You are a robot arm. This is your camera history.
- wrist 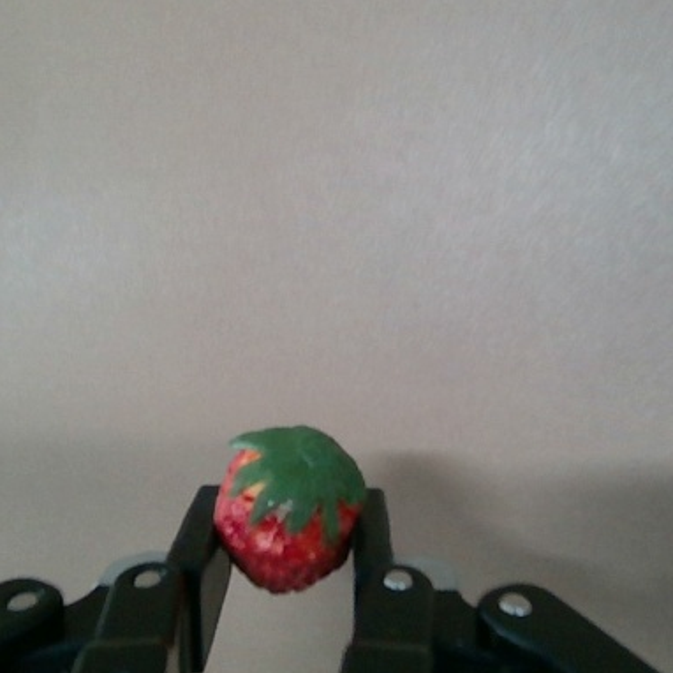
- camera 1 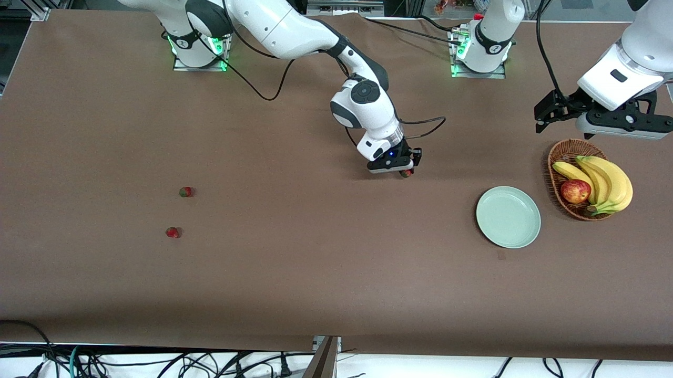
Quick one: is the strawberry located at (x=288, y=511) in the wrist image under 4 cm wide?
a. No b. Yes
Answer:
b
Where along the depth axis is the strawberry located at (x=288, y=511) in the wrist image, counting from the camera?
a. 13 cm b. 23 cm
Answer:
a
